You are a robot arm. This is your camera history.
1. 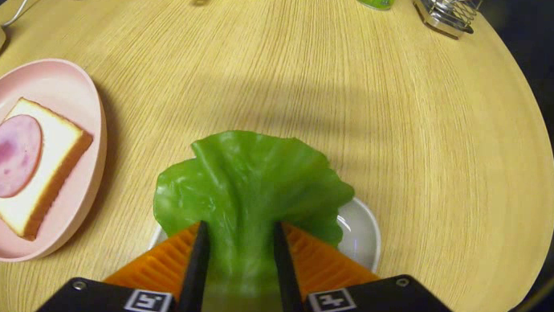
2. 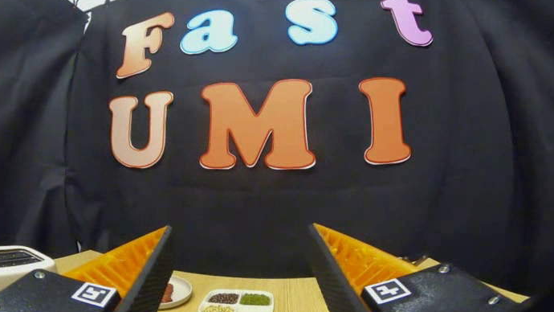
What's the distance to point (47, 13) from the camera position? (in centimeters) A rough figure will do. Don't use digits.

seventy-seven centimetres

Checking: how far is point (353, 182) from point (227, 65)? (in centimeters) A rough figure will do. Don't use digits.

sixty-three centimetres

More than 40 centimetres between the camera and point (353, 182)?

yes

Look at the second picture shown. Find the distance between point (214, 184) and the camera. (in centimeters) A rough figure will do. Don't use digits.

eighty-three centimetres

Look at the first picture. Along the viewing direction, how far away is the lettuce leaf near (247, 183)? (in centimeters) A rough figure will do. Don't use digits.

fifteen centimetres

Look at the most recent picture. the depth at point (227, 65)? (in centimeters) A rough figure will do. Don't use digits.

eighty-eight centimetres

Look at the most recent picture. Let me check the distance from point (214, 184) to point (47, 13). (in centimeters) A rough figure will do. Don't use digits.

one hundred thirty-five centimetres

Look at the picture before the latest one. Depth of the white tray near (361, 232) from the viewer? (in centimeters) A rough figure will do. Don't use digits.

seventeen centimetres

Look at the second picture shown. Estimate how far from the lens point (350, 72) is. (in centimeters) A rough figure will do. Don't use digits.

eighty-two centimetres

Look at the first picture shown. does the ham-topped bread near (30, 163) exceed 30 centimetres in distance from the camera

no

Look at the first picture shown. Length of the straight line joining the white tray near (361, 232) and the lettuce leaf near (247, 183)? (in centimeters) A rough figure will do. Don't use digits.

nine centimetres

